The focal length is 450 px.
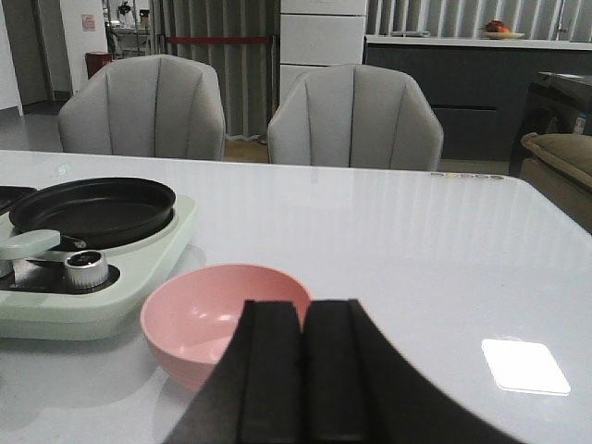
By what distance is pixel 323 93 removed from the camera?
51.79 inches

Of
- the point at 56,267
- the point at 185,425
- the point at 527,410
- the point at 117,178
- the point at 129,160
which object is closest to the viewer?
the point at 185,425

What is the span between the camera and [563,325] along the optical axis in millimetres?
451

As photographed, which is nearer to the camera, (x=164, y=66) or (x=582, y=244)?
(x=582, y=244)

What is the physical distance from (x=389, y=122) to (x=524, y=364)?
0.978 metres

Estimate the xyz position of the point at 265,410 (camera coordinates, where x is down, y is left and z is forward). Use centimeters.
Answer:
(3.3, 0.5, 7.6)

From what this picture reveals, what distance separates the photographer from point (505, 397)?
360mm

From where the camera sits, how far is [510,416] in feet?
1.125

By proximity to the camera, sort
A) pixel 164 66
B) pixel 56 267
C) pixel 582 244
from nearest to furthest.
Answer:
1. pixel 56 267
2. pixel 582 244
3. pixel 164 66

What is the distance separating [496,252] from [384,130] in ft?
2.505

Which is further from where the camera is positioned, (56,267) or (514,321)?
(514,321)

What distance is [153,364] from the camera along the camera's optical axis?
381 millimetres

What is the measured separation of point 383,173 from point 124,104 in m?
0.870

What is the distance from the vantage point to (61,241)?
1.404 feet

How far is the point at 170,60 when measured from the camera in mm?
1383

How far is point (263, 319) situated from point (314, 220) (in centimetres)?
56.6

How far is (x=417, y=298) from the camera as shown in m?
0.488

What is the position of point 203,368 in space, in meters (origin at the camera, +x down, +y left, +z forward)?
(0.103, 0.059, 0.301)

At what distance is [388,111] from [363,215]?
0.690m

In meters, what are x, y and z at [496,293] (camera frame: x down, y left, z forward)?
(0.090, -0.221, 0.500)

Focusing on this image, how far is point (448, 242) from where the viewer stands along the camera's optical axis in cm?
61.4

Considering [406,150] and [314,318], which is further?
[406,150]

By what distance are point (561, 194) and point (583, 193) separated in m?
0.104
